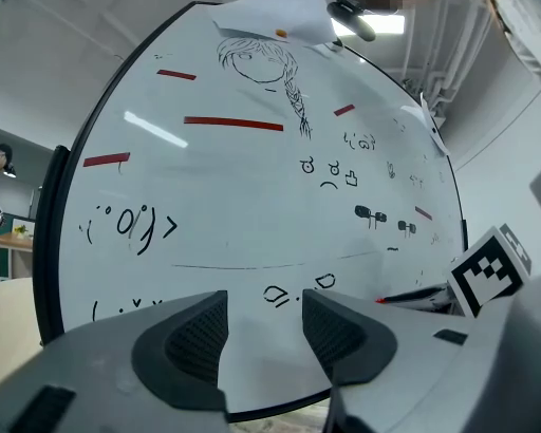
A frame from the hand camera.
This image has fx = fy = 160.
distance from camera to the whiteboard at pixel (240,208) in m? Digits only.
0.165
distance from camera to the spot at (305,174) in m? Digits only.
0.200
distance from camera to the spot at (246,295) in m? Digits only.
0.152
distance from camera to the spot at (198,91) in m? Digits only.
0.170
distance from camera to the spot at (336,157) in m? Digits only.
0.224
